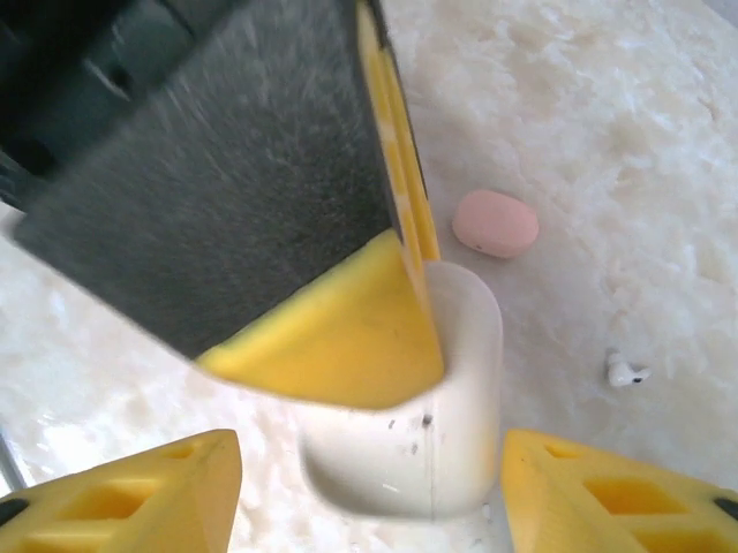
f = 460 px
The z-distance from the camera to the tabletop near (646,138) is 15.4 in.
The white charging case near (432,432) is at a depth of 3.4 in.
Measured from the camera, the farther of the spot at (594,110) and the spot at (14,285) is the spot at (594,110).
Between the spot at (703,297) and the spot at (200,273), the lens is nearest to the spot at (200,273).
